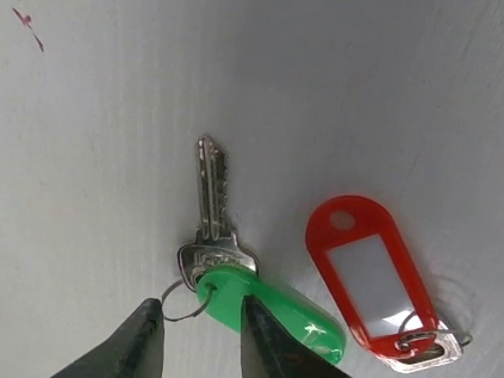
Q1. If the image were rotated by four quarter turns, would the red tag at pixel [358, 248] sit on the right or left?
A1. Right.

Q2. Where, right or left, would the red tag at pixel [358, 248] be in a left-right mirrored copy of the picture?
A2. Left.

